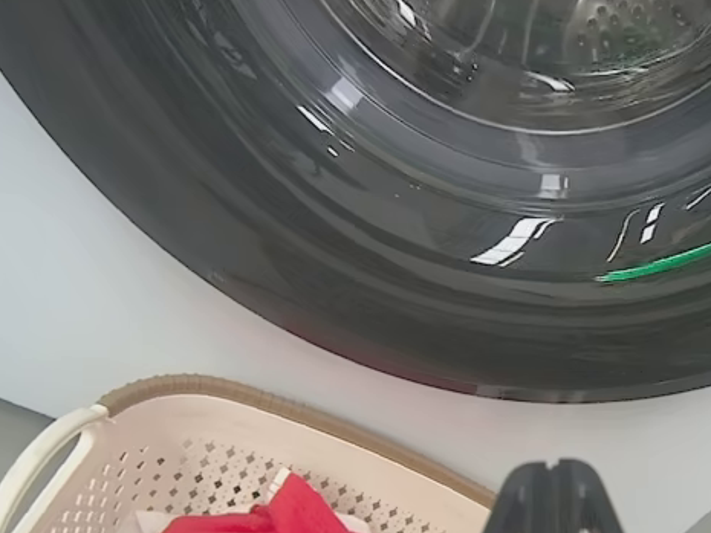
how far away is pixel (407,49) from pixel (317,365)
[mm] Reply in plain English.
The actual distance between pixel (317,365) and pixel (407,49) is close to 200 millimeters.
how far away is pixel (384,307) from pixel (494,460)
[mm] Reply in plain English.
The actual distance between pixel (494,460) and pixel (384,307) is close to 170 millimeters.
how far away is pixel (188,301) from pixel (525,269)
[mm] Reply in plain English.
The actual distance between pixel (525,269) and pixel (188,301) is close to 210 millimeters.
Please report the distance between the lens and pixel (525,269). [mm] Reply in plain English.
The depth of pixel (525,269) is 374 millimeters.
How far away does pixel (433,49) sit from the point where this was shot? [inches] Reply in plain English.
The range from the camera to pixel (433,49) is 16.0 inches.
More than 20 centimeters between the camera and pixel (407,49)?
Yes
